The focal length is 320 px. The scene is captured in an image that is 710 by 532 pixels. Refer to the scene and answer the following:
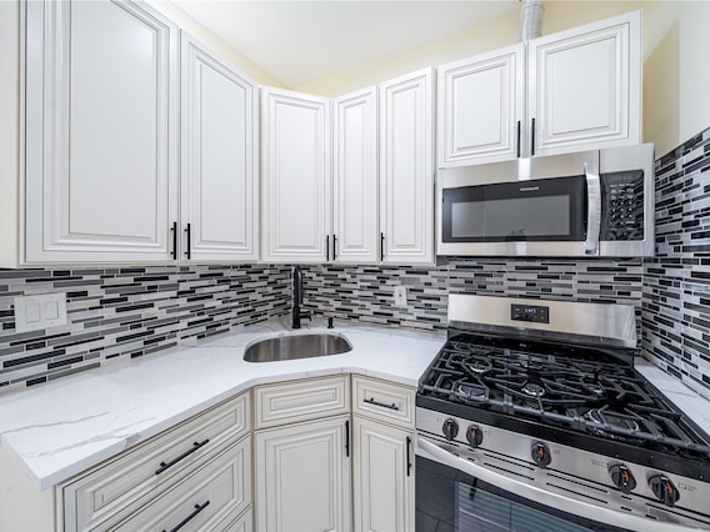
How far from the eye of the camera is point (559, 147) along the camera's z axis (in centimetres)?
123

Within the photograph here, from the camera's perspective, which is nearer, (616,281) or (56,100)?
(56,100)

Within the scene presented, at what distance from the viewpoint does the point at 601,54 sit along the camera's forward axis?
1.17 m

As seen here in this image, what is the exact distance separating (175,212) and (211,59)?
70 centimetres

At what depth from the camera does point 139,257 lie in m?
1.13

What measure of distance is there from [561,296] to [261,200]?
1.56m

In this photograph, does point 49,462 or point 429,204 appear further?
point 429,204

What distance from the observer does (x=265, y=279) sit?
2159 millimetres

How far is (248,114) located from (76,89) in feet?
2.29

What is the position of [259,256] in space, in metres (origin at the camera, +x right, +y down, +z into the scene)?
(-0.48, -0.05, 1.63)

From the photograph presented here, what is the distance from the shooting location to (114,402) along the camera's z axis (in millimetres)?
1014

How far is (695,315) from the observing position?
3.21 feet

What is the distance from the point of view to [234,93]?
149 centimetres

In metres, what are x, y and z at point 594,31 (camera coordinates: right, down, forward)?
(0.92, -0.90, 1.18)

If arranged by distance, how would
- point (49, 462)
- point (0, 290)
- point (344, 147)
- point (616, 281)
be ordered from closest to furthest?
point (49, 462), point (0, 290), point (616, 281), point (344, 147)

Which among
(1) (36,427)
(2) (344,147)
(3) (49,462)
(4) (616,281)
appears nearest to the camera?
(3) (49,462)

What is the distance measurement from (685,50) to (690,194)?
1.64 ft

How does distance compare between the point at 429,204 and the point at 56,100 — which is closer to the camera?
the point at 56,100

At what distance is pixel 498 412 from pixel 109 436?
106cm

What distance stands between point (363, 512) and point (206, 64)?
2007mm

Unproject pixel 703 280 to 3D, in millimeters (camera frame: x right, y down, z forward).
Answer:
(1090, 45, 948)

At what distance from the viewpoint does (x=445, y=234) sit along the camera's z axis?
1.43 metres

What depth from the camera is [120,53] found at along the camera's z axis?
1.07 meters
